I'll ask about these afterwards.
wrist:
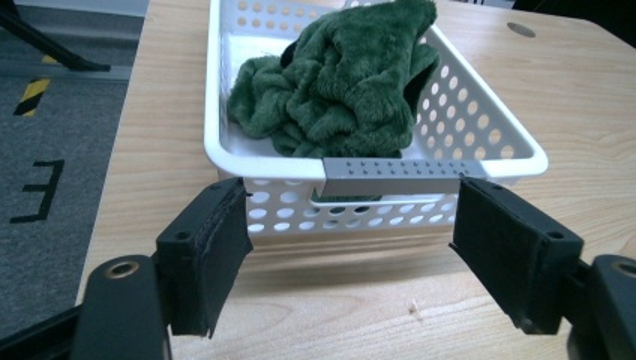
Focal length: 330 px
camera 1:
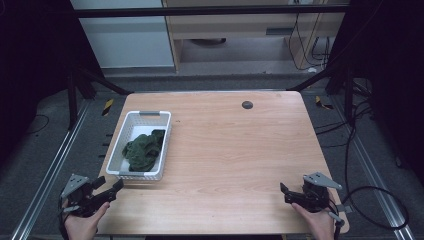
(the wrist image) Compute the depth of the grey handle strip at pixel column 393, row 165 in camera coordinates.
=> 142 mm
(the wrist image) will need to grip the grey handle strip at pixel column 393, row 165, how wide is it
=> 16 mm
